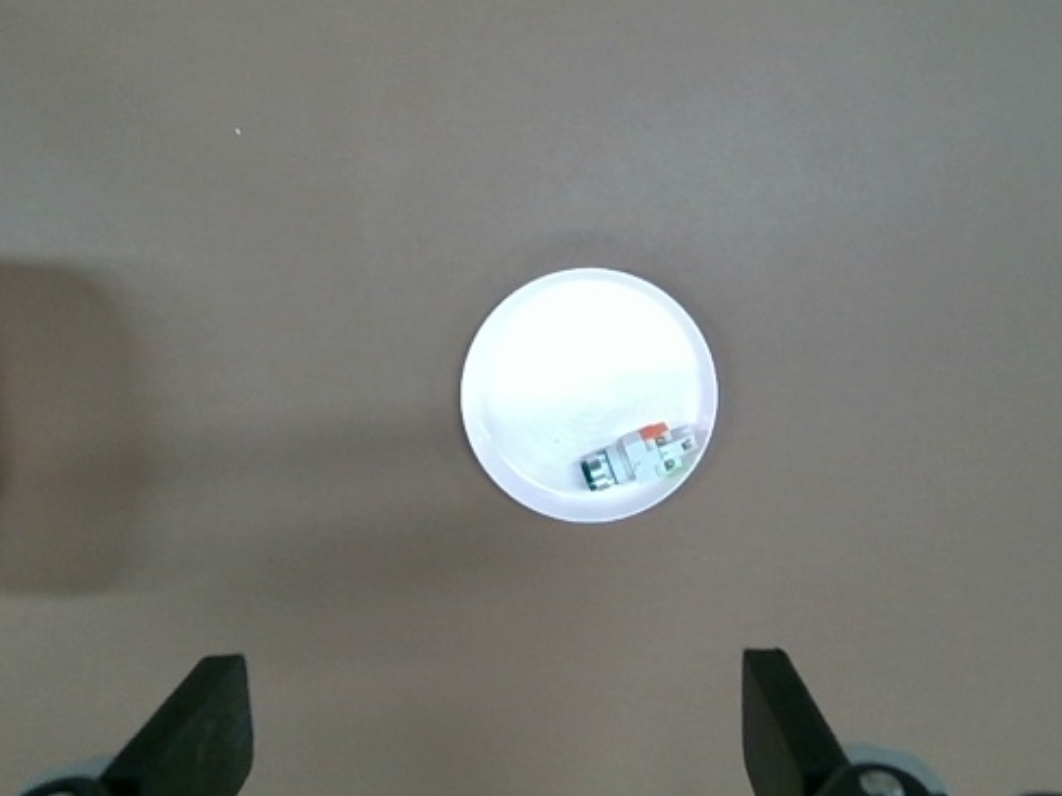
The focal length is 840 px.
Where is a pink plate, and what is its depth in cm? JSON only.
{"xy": [559, 383], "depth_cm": 61.9}
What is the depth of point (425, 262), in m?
0.617
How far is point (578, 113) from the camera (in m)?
0.604
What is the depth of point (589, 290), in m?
0.610
